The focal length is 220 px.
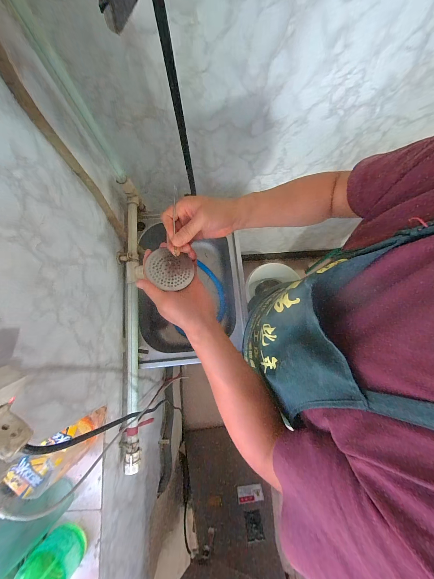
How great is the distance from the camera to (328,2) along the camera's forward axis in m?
0.35

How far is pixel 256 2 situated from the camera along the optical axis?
0.35 metres

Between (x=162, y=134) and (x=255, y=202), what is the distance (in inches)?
15.65

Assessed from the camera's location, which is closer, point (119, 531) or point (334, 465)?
point (334, 465)

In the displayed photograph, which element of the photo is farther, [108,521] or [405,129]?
[405,129]

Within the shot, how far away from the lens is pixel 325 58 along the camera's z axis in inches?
16.89

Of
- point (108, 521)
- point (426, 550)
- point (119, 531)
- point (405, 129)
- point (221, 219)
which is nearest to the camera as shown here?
point (426, 550)

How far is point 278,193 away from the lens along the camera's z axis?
1.257 feet

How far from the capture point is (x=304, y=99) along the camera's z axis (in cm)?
49.9

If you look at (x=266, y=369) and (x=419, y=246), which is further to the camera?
(x=266, y=369)

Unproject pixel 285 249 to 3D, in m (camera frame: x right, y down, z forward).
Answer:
(0.421, -0.243, 1.344)

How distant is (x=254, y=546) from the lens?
69.2cm

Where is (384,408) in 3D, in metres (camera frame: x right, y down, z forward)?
(0.142, 0.101, 0.185)

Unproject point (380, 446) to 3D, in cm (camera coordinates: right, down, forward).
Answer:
(13.1, 12.6, 17.6)

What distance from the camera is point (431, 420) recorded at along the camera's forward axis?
15.8cm

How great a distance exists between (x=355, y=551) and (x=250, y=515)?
849 mm

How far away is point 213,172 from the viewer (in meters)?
0.71

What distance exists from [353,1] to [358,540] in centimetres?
69.8

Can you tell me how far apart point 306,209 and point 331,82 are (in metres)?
0.31

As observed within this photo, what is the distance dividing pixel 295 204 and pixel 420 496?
0.39 metres

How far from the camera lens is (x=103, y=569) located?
1.520ft

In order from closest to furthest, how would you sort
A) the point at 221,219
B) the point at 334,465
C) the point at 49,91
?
the point at 334,465 → the point at 221,219 → the point at 49,91

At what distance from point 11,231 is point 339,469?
47.9 centimetres
